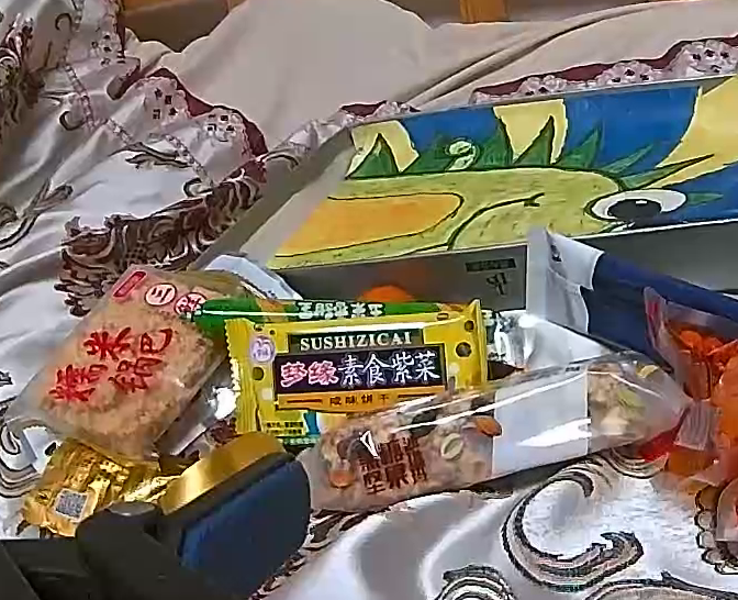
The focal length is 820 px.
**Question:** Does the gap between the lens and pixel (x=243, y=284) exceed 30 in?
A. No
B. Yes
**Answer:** A

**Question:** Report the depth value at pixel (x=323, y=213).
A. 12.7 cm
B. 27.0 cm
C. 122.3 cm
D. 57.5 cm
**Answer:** D

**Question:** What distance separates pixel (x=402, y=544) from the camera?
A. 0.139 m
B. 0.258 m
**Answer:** B

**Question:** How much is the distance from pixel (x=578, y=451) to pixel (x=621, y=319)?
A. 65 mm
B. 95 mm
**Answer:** A

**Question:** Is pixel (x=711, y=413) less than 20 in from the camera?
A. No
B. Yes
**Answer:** B

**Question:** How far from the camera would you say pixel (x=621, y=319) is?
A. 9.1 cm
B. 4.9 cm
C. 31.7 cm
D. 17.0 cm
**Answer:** C

